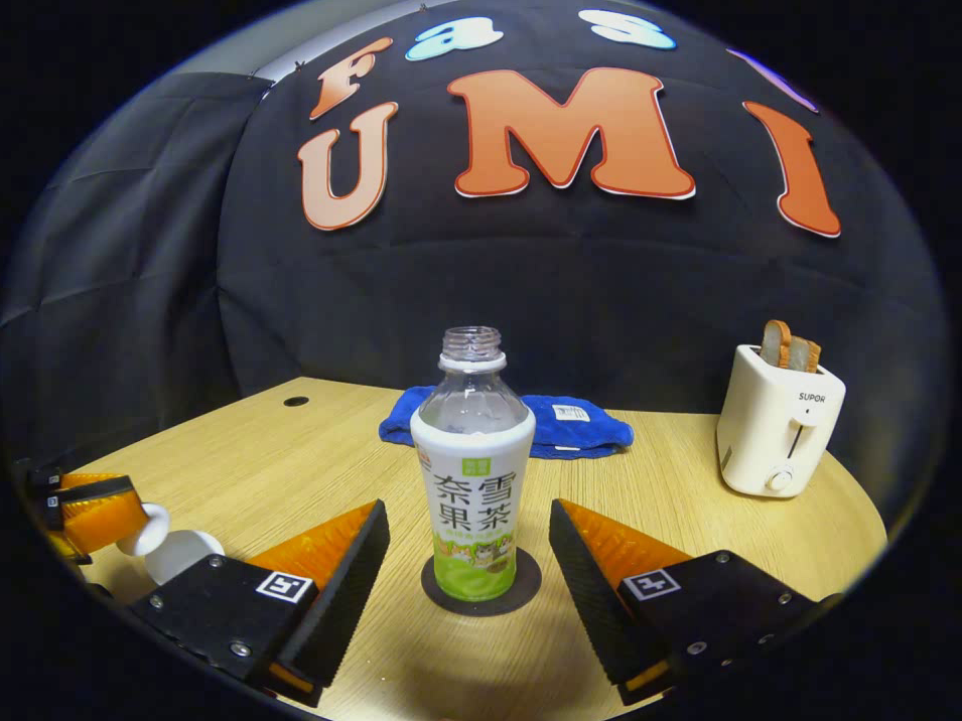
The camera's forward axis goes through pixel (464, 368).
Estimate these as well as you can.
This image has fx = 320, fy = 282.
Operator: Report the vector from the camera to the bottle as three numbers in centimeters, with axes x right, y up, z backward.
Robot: 0.3, -2.3, -13.0
